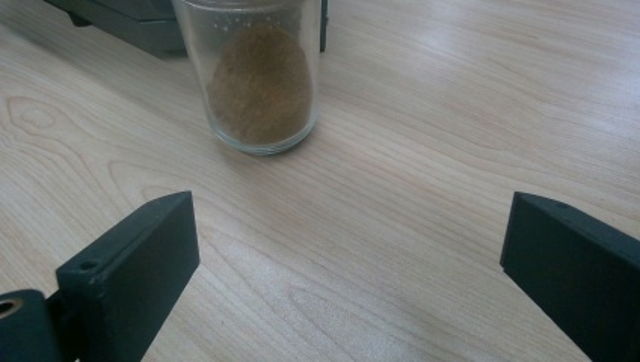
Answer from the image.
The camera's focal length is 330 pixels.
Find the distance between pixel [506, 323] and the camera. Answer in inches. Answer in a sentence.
The depth of pixel [506, 323] is 3.8 inches.

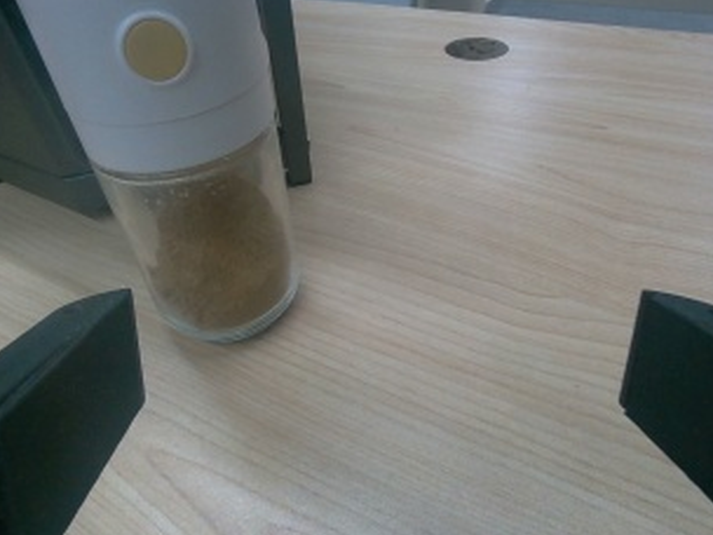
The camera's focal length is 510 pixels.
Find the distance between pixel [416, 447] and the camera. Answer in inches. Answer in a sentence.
The depth of pixel [416, 447] is 6.6 inches.

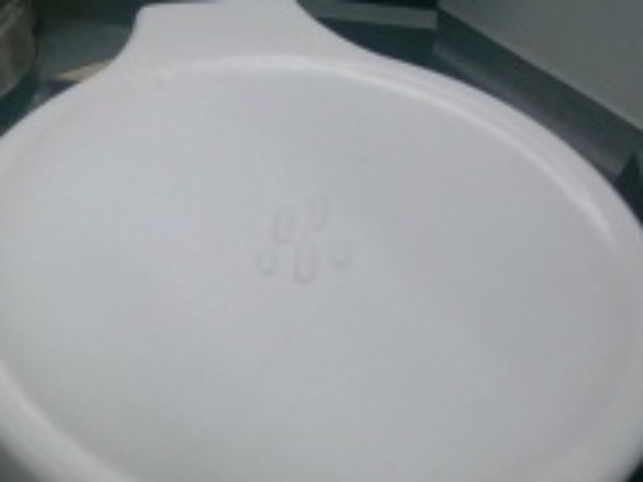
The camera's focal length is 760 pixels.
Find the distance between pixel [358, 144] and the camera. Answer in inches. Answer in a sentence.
The depth of pixel [358, 144] is 3.2 inches.

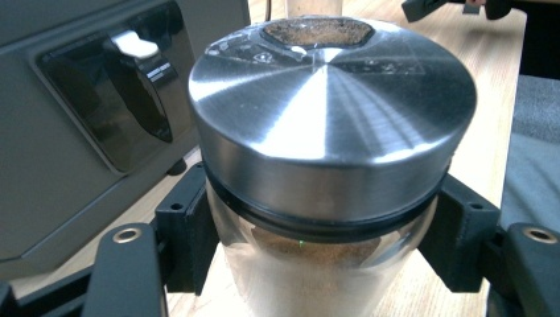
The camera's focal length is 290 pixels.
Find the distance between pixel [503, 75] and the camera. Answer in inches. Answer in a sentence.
The depth of pixel [503, 75] is 12.2 inches.

